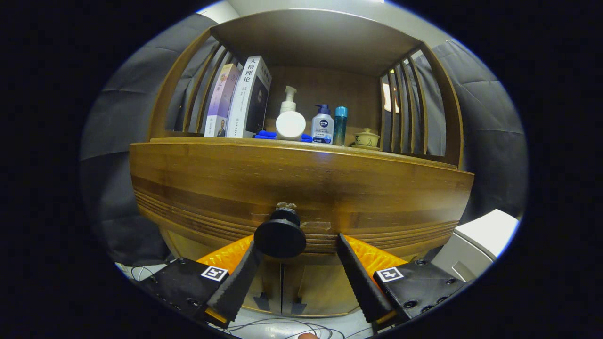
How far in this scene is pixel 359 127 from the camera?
1.639ft

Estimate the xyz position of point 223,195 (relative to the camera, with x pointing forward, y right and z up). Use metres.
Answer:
(0.134, -0.079, -0.022)

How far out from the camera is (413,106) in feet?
0.921

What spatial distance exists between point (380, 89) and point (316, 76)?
250 millimetres

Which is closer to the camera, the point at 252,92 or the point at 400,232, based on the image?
the point at 400,232

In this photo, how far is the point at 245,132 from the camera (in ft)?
1.033

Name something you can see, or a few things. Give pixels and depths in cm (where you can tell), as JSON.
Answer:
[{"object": "wooden countertop", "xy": [212, 141]}, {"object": "white-and-blue pump bottle", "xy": [322, 125], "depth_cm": 39.5}]

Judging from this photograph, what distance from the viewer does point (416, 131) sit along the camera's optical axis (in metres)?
0.288

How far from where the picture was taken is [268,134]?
1.115 feet

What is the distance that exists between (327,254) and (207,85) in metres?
0.482

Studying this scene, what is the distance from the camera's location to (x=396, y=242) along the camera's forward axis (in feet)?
0.473

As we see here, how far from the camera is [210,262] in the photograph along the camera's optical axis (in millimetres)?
77

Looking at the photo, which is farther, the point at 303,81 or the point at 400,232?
the point at 303,81

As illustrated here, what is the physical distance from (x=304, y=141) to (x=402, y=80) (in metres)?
0.383

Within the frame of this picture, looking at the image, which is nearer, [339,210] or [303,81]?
[339,210]

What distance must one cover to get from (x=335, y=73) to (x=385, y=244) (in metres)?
0.637

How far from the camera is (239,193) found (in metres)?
0.133

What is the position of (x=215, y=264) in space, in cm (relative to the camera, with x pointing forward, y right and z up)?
(7.6, -6.2, -7.1)
